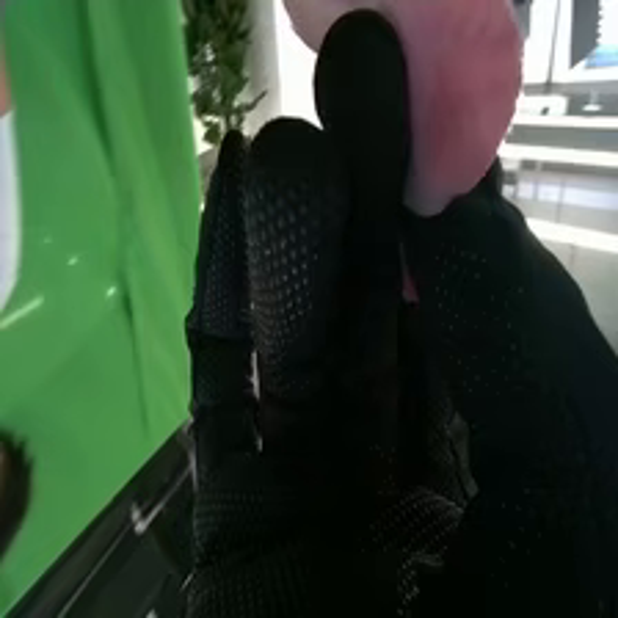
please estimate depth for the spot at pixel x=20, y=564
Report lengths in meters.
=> 1.06 m
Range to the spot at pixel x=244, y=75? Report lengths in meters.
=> 3.02 m
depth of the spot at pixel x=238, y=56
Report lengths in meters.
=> 2.93 m
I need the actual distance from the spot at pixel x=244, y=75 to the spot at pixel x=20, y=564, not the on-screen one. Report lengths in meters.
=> 2.65 m
